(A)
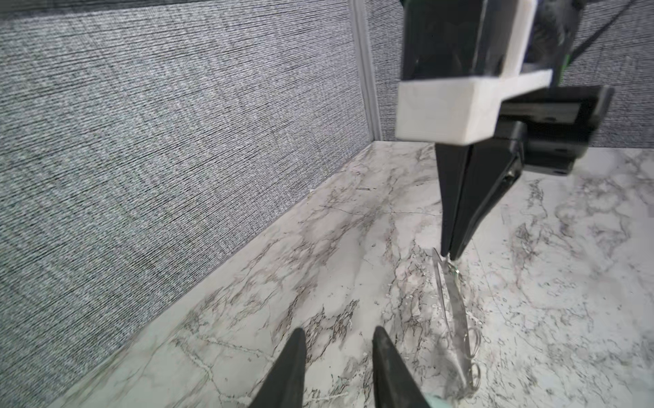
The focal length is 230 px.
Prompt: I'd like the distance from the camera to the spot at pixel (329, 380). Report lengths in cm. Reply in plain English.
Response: Approximately 27.8 centimetres.

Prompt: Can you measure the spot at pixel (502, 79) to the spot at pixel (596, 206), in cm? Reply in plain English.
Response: 48.0 centimetres or so.

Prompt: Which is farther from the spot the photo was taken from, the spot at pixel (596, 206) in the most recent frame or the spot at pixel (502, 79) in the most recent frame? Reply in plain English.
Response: The spot at pixel (596, 206) in the most recent frame sits farther back.

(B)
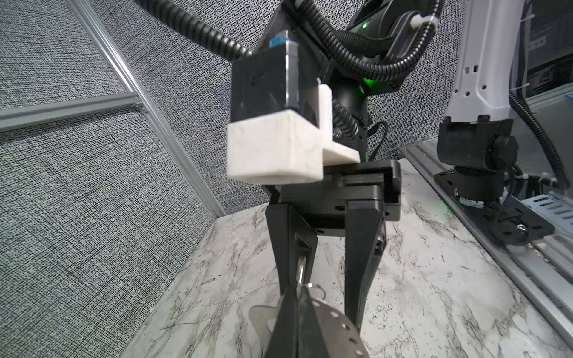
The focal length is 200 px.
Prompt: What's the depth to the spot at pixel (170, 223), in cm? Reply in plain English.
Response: That's 66.0 centimetres.

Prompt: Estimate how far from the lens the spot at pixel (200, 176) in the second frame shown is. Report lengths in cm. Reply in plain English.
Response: Roughly 79.2 centimetres from the viewpoint.

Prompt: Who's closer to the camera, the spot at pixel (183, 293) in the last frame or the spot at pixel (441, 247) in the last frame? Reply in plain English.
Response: Should be the spot at pixel (441, 247) in the last frame.

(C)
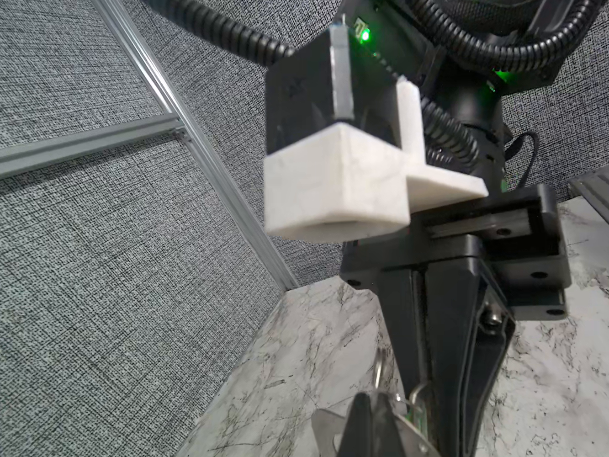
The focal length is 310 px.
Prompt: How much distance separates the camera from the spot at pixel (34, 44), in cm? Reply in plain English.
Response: 62.5 centimetres.

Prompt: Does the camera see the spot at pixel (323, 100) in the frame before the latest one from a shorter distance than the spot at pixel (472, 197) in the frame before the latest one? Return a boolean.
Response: True

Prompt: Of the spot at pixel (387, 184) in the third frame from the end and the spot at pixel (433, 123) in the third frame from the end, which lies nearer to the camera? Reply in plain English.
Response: That would be the spot at pixel (433, 123) in the third frame from the end.

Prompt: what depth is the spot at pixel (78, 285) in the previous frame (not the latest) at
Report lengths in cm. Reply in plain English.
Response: The spot at pixel (78, 285) in the previous frame (not the latest) sits about 43.0 centimetres away.

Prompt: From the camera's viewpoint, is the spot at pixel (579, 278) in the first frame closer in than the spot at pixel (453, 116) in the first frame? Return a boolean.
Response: False

